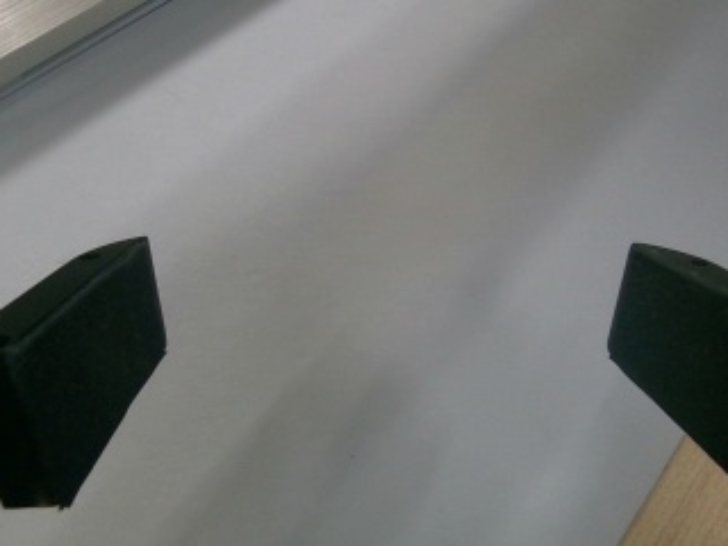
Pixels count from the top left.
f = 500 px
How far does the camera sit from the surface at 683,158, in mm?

180 millimetres

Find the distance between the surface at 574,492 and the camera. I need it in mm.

124 millimetres

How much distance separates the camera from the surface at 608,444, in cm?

13.0 centimetres

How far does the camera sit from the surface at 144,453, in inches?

5.1 inches

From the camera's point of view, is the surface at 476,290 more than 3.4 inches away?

yes

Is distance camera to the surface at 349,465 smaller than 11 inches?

yes

